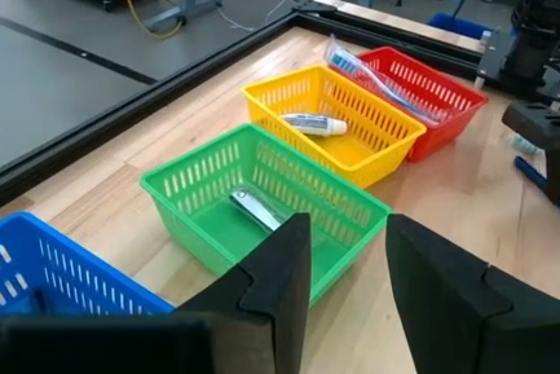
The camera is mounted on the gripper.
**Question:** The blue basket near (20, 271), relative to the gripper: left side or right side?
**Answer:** left

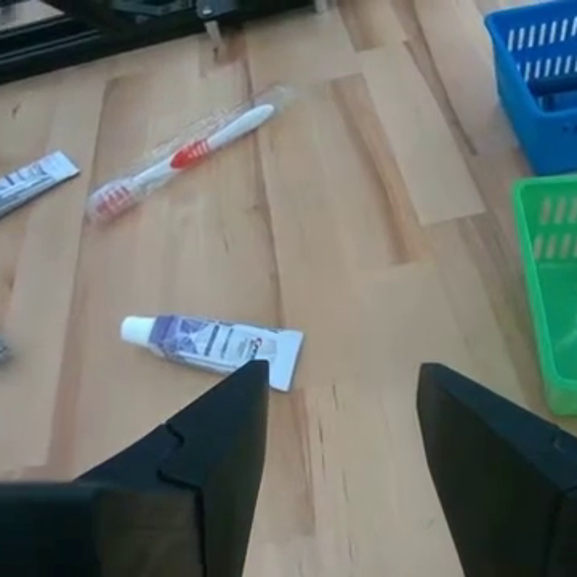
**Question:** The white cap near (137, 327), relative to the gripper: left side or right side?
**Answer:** left

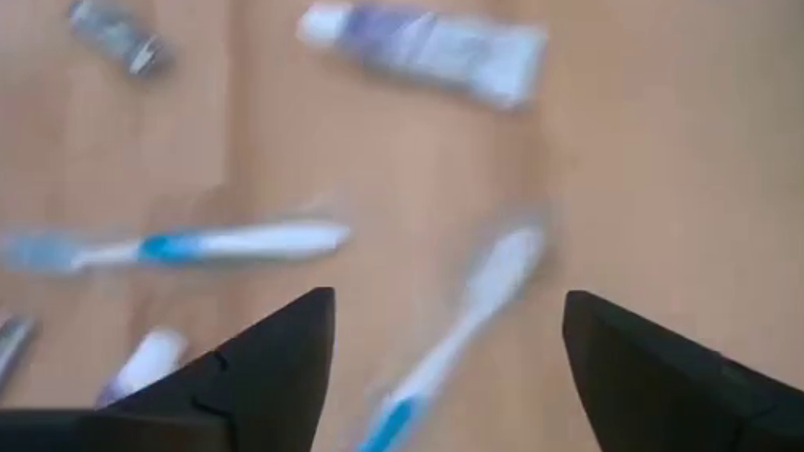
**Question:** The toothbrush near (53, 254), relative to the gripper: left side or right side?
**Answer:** left

